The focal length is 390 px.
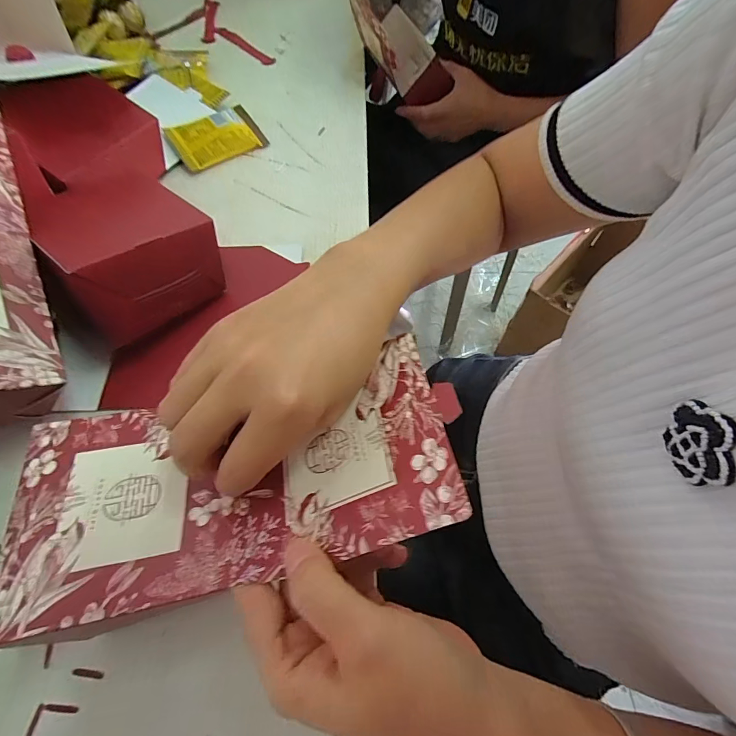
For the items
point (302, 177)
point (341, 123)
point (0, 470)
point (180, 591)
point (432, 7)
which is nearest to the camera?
point (180, 591)

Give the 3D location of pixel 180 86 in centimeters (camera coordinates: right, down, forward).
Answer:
(-22.3, -33.5, 46.3)

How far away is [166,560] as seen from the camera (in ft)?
0.56

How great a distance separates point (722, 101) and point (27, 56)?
51.4cm

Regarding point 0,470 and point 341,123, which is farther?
point 341,123

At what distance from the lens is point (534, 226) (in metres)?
0.29

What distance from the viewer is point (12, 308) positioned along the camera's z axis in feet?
0.77

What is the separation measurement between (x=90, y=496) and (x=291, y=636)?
0.12 m

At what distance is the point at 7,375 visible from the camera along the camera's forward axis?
22.0 cm

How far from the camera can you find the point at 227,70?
1.709 ft

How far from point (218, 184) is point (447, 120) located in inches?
15.24

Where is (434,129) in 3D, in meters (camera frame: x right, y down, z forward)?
(0.104, -0.370, 0.604)

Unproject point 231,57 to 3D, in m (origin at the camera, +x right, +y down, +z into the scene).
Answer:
(-0.191, -0.436, 0.546)

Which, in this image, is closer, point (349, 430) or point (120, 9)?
point (349, 430)

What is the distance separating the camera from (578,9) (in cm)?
47.9

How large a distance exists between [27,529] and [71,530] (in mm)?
21

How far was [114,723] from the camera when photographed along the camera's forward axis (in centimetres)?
20.2

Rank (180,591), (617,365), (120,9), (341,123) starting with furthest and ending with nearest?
1. (120,9)
2. (341,123)
3. (617,365)
4. (180,591)

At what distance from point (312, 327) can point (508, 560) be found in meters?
0.31

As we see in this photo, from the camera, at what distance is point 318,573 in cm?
14.9

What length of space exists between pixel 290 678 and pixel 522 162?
333 mm

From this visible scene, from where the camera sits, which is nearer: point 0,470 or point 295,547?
point 295,547

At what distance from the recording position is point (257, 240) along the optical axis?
0.37 m
